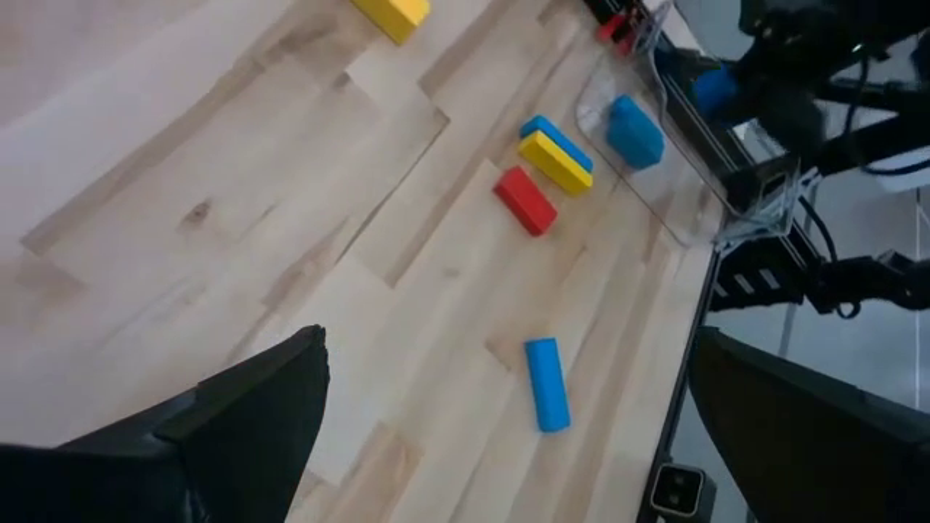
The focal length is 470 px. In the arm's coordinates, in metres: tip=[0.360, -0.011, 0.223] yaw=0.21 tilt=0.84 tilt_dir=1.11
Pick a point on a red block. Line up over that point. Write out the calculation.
Red block: at (518, 191)
Going straight down, the gripper lands at: (276, 379)
Error right in the image ≈ 0.183 m
Error up in the image ≈ 0.166 m
Image right, in the arm's axes = (cos(yaw), sin(yaw)) = (cos(0.21), sin(0.21)) = (0.978, 0.208)
Image up, in the arm's axes = (-sin(yaw), cos(yaw)) = (-0.208, 0.978)
Move = error right * image right + error up * image up = 0.183 * (0.978, 0.208) + 0.166 * (-0.208, 0.978) = (0.144, 0.200) m
New position = tip + move = (0.360, -0.011) + (0.144, 0.200) = (0.504, 0.189) m
Length of the move = sqrt(0.144^2 + 0.200^2) = 0.246 m
Lined up before the move (within 0.02 m)? 0.246 >= 0.02, so no
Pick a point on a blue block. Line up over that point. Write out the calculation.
Blue block: at (550, 394)
Going straight down, the gripper lands at: (276, 379)
Error right in the image ≈ 0.214 m
Error up in the image ≈ -0.009 m
Image right, in the arm's axes = (cos(yaw), sin(yaw)) = (cos(0.21), sin(0.21)) = (0.978, 0.208)
Image up, in the arm's axes = (-sin(yaw), cos(yaw)) = (-0.208, 0.978)
Move = error right * image right + error up * image up = 0.214 * (0.978, 0.208) + (-0.009) * (-0.208, 0.978) = (0.211, 0.036) m
New position = tip + move = (0.360, -0.011) + (0.211, 0.036) = (0.571, 0.025) m
Length of the move = sqrt(0.211^2 + 0.036^2) = 0.214 m
Lined up before the move (within 0.02 m)? 0.214 >= 0.02, so no
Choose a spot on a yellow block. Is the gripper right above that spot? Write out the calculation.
Yellow block: at (541, 151)
Going straight down, the gripper lands at: (276, 379)
Error right in the image ≈ 0.206 m
Error up in the image ≈ 0.209 m
Image right, in the arm's axes = (cos(yaw), sin(yaw)) = (cos(0.21), sin(0.21)) = (0.978, 0.208)
Image up, in the arm's axes = (-sin(yaw), cos(yaw)) = (-0.208, 0.978)
Move = error right * image right + error up * image up = 0.206 * (0.978, 0.208) + 0.209 * (-0.208, 0.978) = (0.158, 0.247) m
New position = tip + move = (0.360, -0.011) + (0.158, 0.247) = (0.518, 0.236) m
Length of the move = sqrt(0.158^2 + 0.247^2) = 0.293 m
Lined up (within 0.02 m)? 0.293 >= 0.02, so no
